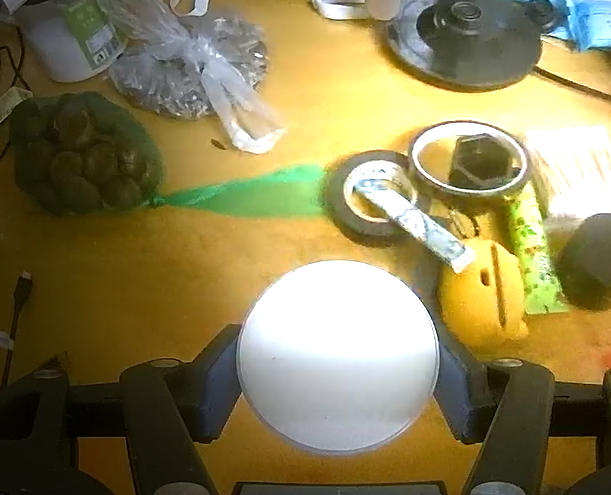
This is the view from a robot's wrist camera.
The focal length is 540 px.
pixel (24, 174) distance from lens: 35.0 cm
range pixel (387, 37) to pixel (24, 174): 30.1 cm
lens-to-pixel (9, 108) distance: 41.6 cm
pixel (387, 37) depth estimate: 40.6 cm
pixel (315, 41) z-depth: 43.2 cm
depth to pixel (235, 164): 37.9 cm
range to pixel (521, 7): 40.9 cm
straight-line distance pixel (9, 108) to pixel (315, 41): 27.9 cm
